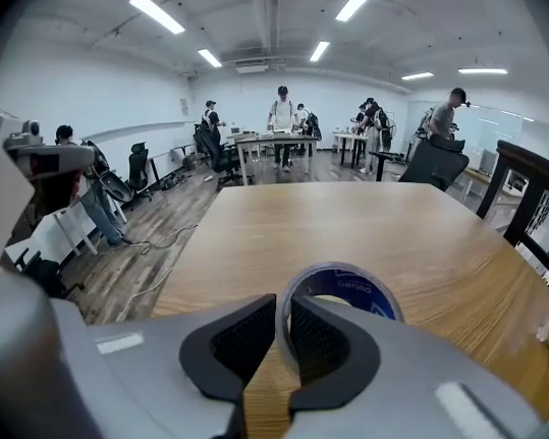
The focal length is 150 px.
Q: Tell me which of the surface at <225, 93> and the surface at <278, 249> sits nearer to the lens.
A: The surface at <225, 93> and the surface at <278, 249> differ in depth, and the closer of them is the surface at <278, 249>.
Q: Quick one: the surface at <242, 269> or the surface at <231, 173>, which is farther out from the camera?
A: Of the surface at <231, 173> and the surface at <242, 269>, the more remote from the camera is the surface at <231, 173>.
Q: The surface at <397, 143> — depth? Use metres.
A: The distance between the lens and the surface at <397, 143> is 5.06 metres.
